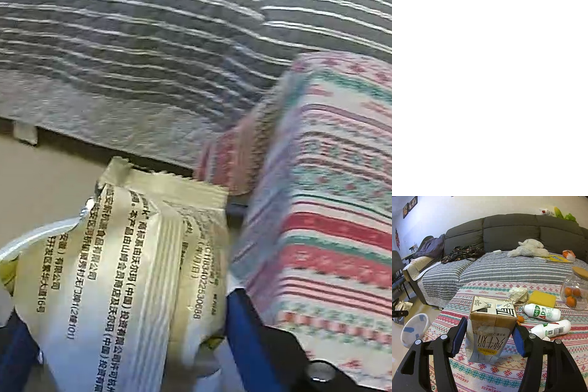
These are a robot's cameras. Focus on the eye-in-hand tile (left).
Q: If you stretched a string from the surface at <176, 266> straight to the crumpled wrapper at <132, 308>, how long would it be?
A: Close to 1.7 centimeters.
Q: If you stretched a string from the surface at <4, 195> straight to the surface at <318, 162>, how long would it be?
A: Close to 51.3 centimeters.
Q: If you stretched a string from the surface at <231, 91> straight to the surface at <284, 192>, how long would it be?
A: Close to 19.4 centimeters.
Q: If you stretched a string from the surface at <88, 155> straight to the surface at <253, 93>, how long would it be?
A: Close to 33.8 centimeters.
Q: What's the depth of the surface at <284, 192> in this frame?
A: Roughly 28.7 centimeters from the viewpoint.
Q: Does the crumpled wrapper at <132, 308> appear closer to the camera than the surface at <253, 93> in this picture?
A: Yes
